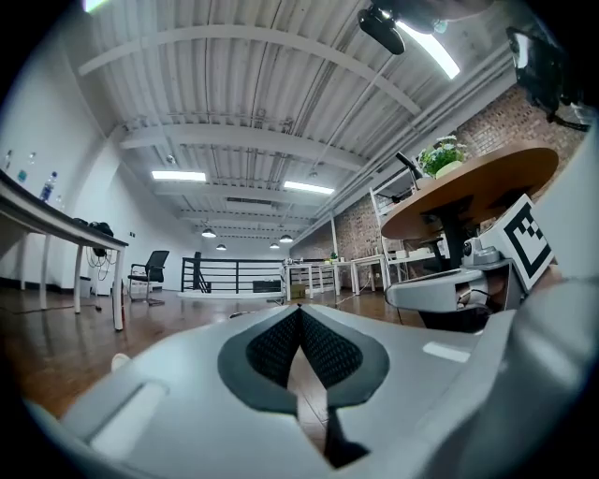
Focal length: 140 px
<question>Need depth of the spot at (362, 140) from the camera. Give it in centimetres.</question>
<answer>245.7 cm</answer>
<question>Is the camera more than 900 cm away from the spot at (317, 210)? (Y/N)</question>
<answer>N</answer>
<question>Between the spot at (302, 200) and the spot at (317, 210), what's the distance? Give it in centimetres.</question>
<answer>87.4 cm</answer>
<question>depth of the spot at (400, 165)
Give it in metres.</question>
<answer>2.453 m</answer>
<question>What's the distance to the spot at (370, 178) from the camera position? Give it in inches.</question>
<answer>127.4 in</answer>
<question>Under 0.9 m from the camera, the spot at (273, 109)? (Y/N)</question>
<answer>N</answer>
